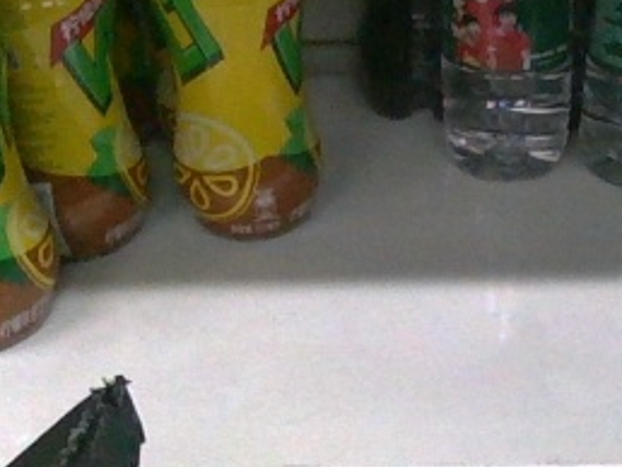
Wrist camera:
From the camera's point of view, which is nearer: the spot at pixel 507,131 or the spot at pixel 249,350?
spot at pixel 249,350

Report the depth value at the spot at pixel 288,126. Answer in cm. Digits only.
42.5

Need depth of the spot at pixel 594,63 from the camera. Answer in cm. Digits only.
45.4

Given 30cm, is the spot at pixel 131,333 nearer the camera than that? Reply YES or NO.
NO.

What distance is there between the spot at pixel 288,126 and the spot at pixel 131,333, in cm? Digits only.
10.9

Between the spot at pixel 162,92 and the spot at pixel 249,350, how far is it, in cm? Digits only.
12.7

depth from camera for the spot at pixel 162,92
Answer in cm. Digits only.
43.7

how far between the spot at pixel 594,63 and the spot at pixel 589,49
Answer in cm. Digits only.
0.8

